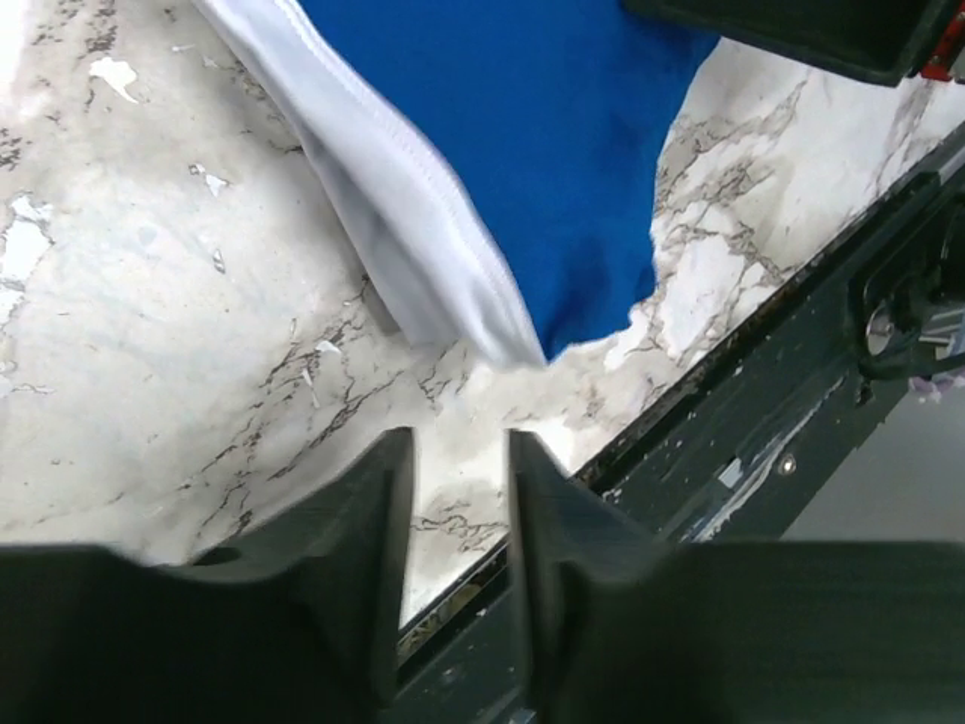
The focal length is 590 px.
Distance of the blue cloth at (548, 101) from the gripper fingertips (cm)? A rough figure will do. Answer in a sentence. The blue cloth lies roughly 10 cm from the fingertips.
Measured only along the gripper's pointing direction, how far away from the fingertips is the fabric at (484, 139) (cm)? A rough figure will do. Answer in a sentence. In the pointing direction, the distance still to close between the jaws and the fabric at (484, 139) is 7 cm.
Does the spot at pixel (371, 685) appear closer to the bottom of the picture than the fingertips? Yes.
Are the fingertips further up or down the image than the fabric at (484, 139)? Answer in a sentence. The fingertips are further down in the image.
